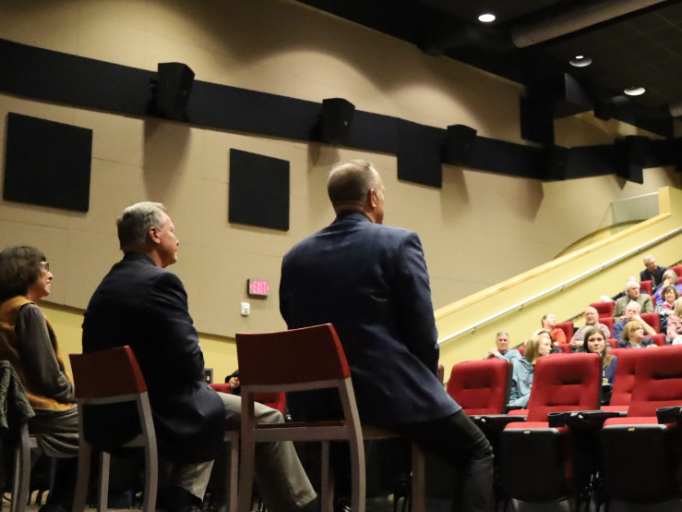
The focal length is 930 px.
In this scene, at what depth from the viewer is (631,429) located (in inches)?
142

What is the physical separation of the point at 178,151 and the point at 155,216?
19.8 ft

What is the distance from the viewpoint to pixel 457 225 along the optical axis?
10691 millimetres

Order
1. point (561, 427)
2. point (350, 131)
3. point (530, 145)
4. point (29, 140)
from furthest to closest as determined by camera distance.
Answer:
point (530, 145)
point (350, 131)
point (29, 140)
point (561, 427)

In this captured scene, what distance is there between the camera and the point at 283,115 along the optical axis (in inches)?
368

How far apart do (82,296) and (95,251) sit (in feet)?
1.29

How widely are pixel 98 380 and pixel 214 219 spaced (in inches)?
250

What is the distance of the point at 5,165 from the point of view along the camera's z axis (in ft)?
25.4

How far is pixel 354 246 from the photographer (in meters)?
2.22

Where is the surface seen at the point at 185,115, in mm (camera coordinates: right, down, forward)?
(-1358, -1253, 8686)

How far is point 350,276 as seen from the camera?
86.5 inches

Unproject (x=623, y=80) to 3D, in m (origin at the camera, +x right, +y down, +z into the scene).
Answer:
(3.64, -2.27, 11.67)

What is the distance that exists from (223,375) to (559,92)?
5.73 meters

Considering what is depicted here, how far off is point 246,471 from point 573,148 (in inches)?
426

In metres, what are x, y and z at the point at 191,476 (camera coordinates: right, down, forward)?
(-0.43, 0.65, 2.84)

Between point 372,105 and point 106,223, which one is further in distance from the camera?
point 372,105

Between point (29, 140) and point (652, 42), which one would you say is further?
point (652, 42)

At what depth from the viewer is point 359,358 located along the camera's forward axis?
7.01 ft

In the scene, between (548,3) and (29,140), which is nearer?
(29,140)

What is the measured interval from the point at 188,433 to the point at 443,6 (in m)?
8.30

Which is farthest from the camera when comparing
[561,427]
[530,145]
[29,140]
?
[530,145]

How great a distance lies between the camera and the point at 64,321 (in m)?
7.89

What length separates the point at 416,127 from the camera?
10421 millimetres
